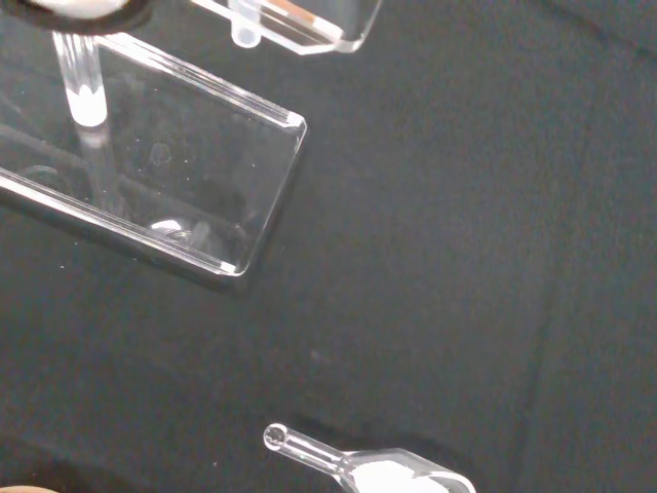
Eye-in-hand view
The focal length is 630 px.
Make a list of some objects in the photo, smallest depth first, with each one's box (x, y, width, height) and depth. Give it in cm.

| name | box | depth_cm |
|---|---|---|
| clear tube | [52, 32, 56, 95] | 25.6 |
| clear tube | [264, 424, 81, 52] | 29.3 |
| clear plastic scoop | [264, 424, 211, 69] | 29.4 |
| clear plastic tray | [0, 17, 306, 261] | 31.8 |

